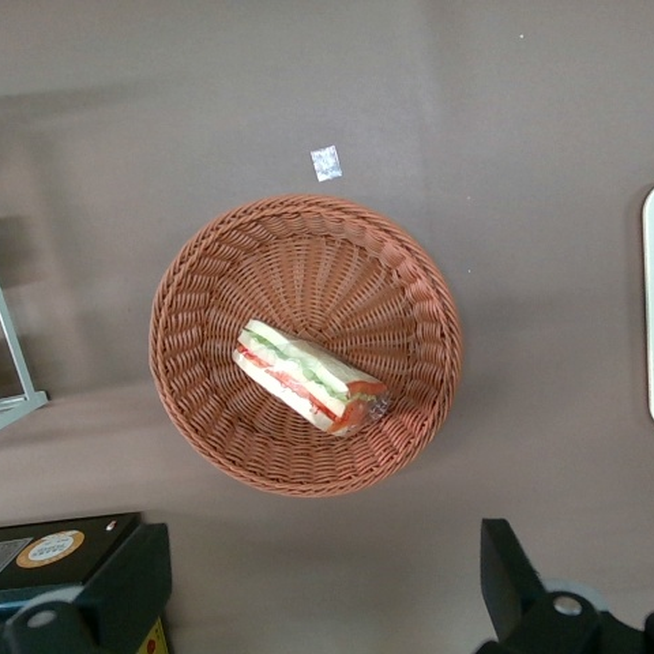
Is the round reddish-brown wicker basket located at 330,259 narrow enough for the robot's fingers, which open to 17 inches?
=> Yes
To drag the sandwich across to the round reddish-brown wicker basket located at 330,259, does it go up or down in the image?
=> up
